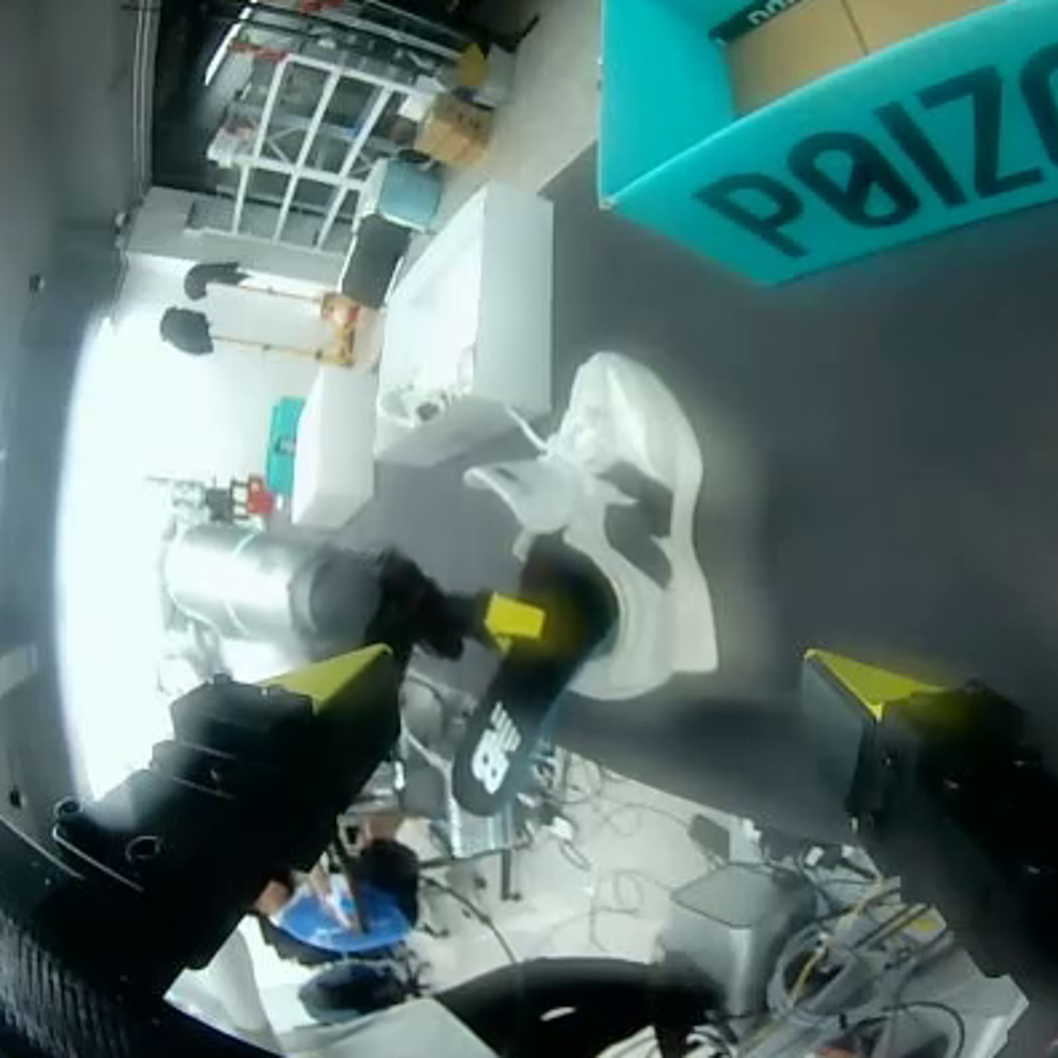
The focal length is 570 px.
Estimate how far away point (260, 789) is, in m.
0.057
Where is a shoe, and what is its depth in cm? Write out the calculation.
Location: (613, 476)
Opposite edges: (561, 420), (689, 672)
Size in pixels = sqrt((689 - 561)^2 + (672 - 420)^2) = 283 px
Actual size: about 22.6 cm
Distance from the camera = focal length * actual size / size in pixels = 570 * 22.6 / 283 = 45.5 cm
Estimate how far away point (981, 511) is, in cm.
26.8
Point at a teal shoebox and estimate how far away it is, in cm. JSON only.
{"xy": [952, 121], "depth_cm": 19.7}
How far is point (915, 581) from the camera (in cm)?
29.5
